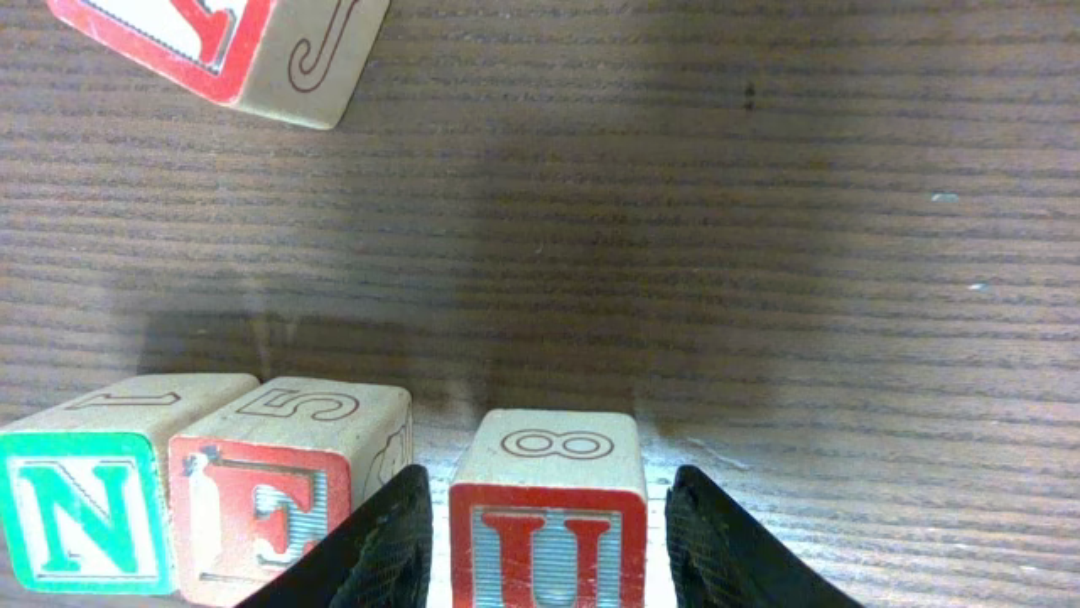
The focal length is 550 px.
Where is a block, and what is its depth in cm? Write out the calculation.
Position in the image: (549, 497)
Endpoints: (449, 509), (645, 509)
Apparent size = 645 - 449 = 196 px
True size ≈ 2.9 cm
Depth = focal length * true size / apparent size = 550 * 2.9 / 196 = 8.1 cm
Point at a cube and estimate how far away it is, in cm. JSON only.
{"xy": [279, 463], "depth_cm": 8.5}
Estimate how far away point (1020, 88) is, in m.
0.092
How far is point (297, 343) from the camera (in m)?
0.113
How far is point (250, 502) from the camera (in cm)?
8.6
